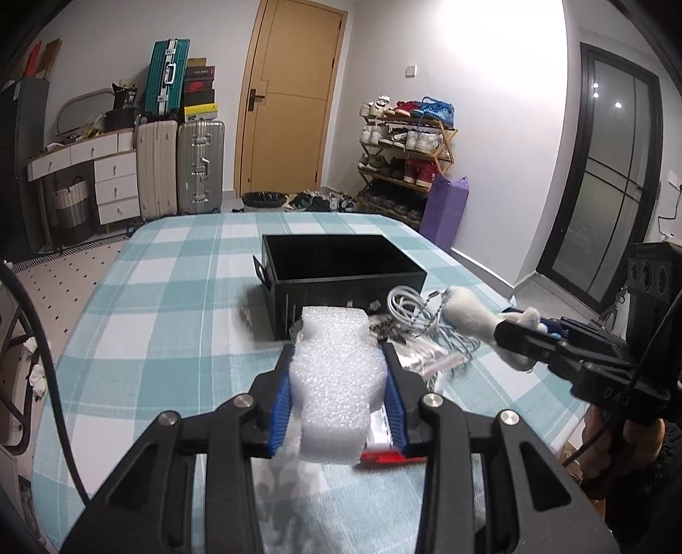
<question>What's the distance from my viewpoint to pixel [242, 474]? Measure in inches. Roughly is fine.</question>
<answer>Approximately 2 inches.</answer>
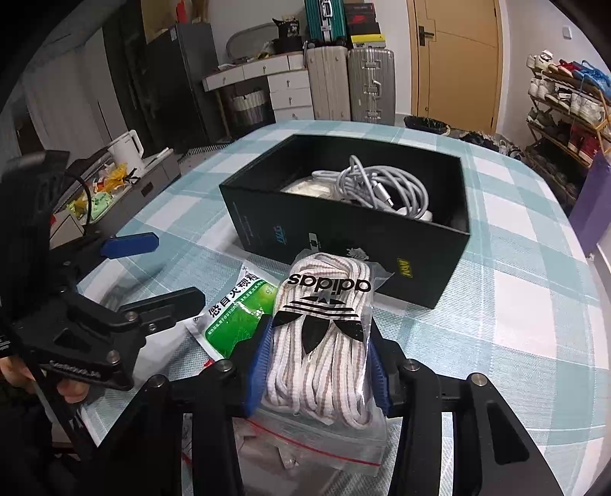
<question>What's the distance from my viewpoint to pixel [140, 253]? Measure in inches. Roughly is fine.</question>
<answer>Approximately 7 inches.</answer>
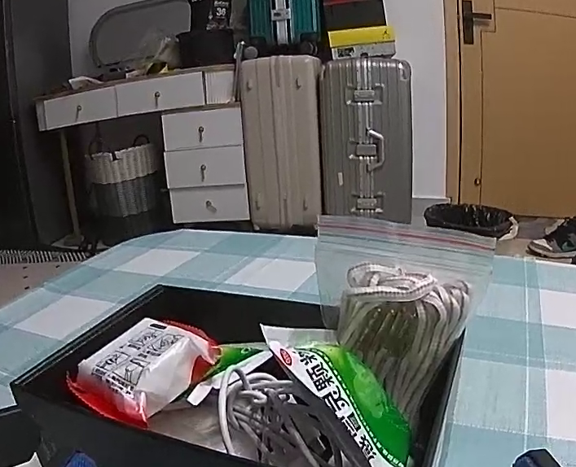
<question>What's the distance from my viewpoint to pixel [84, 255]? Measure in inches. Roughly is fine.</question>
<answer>Approximately 84 inches.</answer>
